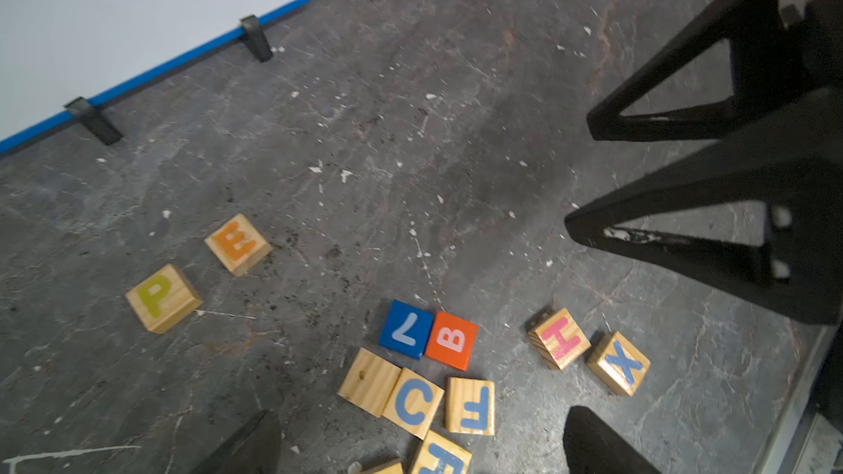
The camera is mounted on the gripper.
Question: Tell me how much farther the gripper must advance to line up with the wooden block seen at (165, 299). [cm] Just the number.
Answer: 10.8

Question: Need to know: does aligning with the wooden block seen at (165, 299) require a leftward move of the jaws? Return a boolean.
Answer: true

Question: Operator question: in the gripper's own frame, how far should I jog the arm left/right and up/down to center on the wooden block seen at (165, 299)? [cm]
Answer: left 16.4, down 3.2

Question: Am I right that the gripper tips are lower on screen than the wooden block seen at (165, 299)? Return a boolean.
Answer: true

